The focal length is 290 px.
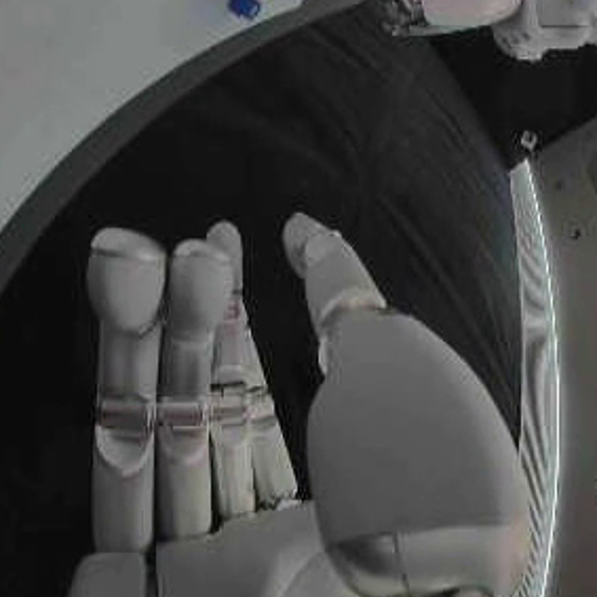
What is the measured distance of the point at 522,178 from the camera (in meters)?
2.144

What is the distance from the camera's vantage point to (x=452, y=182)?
54.17 inches

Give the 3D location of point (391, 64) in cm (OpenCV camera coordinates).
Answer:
(50.4, -105.2, 134.5)

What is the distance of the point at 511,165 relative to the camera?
234.8cm

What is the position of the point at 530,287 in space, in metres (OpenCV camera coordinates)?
(1.693, -0.110, 1.667)

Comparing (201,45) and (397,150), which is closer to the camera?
(201,45)

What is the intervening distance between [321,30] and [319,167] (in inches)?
26.49

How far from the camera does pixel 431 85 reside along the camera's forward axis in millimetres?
1607

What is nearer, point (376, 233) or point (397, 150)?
point (376, 233)

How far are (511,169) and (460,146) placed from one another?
1.342m

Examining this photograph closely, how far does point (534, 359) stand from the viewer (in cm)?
139.4

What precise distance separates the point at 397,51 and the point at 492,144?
141.4 centimetres

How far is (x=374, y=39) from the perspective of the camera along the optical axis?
1.330 m

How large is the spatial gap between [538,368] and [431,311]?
1105mm

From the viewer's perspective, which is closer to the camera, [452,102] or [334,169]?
[334,169]

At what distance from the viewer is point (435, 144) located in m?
1.369

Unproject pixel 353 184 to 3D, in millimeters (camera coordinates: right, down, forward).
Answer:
(183, -309, 920)

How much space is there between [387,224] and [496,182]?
1.711 meters

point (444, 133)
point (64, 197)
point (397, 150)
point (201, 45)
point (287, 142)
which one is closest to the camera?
point (64, 197)

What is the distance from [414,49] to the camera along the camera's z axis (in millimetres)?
1651

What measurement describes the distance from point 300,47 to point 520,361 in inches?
70.39

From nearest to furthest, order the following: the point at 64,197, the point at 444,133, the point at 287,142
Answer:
1. the point at 64,197
2. the point at 287,142
3. the point at 444,133

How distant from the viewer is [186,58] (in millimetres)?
195
